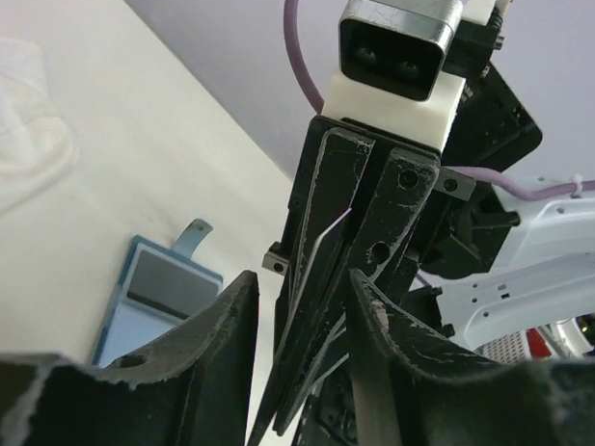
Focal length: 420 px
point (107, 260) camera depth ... 14.7 inches
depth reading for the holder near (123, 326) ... 13.4 inches
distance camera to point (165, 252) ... 16.1 inches
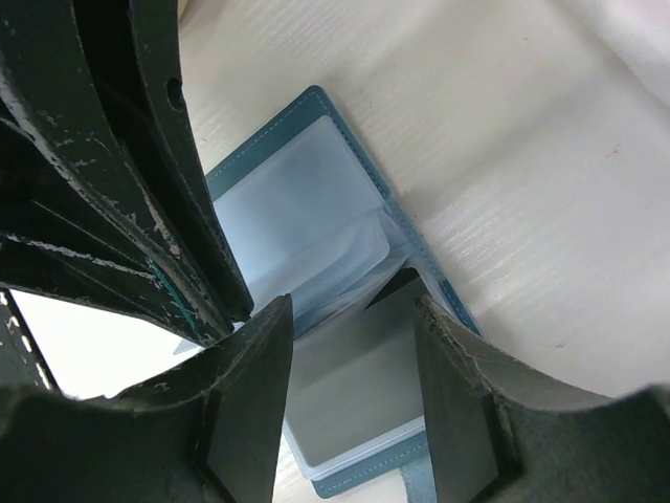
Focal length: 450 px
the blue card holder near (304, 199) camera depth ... 8.1 inches
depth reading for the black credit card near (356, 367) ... 7.9 inches
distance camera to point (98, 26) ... 4.2 inches
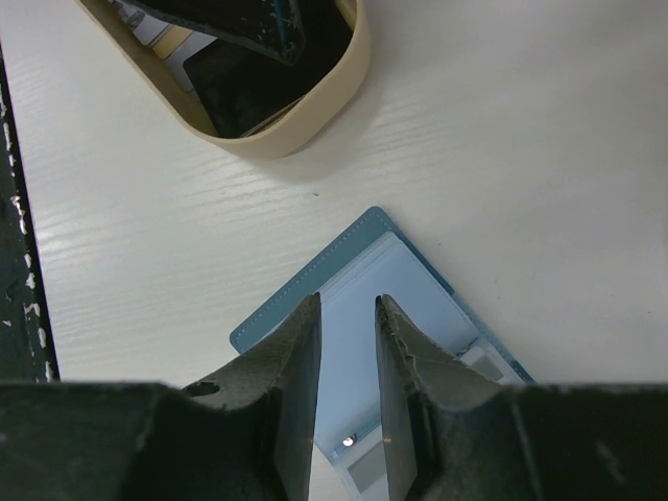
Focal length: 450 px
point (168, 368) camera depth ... 9.8 inches
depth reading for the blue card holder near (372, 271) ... 8.6 inches
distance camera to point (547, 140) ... 8.4 inches
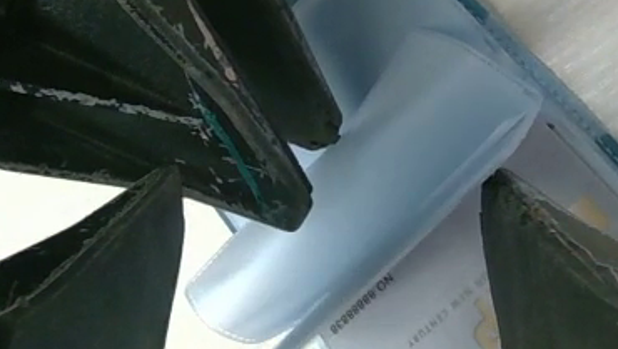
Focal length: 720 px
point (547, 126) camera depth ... 6.8 inches
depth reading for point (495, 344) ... 7.1 inches
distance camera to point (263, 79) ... 7.2 inches
